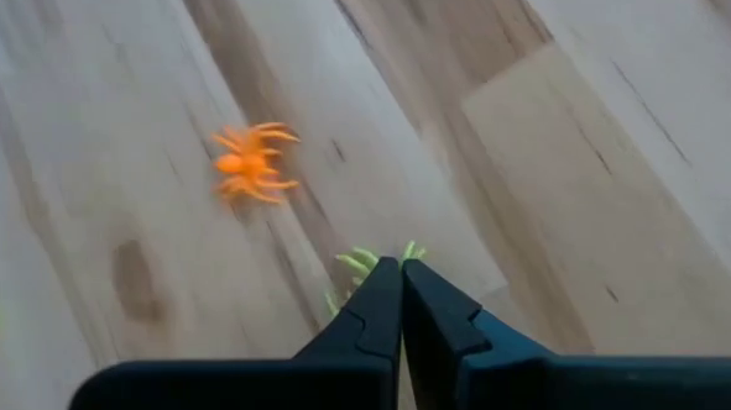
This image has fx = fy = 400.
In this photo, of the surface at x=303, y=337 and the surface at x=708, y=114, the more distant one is the surface at x=303, y=337.
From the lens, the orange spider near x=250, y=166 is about 13 centimeters away.
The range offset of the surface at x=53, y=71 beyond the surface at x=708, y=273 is 6 centimeters.
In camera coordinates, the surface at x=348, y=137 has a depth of 12 centimeters.
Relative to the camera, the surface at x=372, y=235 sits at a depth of 12 centimeters.
